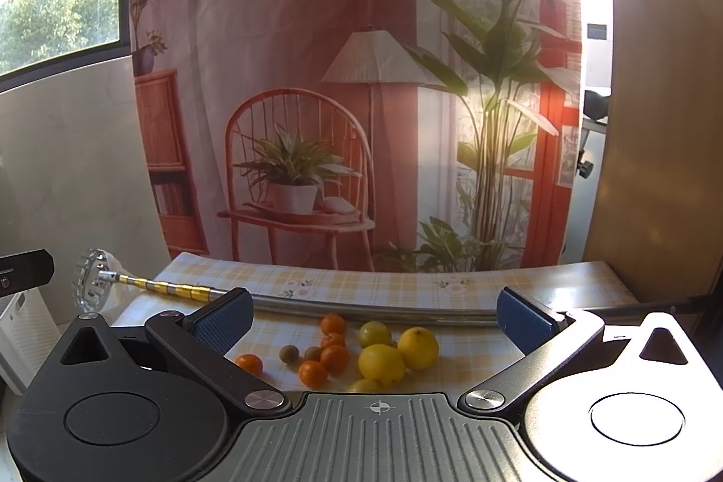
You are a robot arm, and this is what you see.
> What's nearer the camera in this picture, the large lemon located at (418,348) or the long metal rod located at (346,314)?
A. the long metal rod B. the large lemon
B
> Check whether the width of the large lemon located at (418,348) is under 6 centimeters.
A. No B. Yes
B
